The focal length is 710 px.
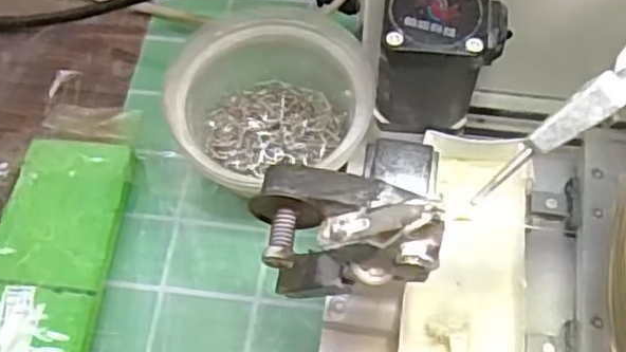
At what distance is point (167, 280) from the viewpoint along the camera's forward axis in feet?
1.162

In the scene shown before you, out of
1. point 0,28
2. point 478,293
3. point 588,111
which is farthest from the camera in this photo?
point 0,28

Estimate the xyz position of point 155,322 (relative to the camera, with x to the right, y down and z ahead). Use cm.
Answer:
(-7.7, 7.2, 34.2)

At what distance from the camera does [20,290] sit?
13.31 inches

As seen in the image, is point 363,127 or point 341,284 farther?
point 363,127

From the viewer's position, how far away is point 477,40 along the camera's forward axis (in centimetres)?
28.1

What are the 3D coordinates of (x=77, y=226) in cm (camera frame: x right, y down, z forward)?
(-11.8, 2.6, 35.5)

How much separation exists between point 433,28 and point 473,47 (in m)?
0.018

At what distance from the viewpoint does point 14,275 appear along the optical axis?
341 millimetres

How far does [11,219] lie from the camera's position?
358 mm

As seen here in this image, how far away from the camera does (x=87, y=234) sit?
1.159 feet

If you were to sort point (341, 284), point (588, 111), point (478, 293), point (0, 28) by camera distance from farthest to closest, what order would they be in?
point (0, 28) → point (478, 293) → point (341, 284) → point (588, 111)

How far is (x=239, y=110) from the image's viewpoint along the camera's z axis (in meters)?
0.373

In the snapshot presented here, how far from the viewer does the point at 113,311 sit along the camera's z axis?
1.123ft

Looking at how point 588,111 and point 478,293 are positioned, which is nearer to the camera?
point 588,111

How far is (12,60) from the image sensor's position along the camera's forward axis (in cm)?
42.5

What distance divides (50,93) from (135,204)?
94 millimetres

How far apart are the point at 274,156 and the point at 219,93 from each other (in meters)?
0.050

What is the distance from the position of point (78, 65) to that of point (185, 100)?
10.8cm

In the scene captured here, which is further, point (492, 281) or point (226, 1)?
point (226, 1)

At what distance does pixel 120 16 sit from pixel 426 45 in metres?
0.227

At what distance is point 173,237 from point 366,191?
0.170 metres

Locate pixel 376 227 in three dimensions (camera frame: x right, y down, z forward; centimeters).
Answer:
(2.0, 1.6, 21.4)
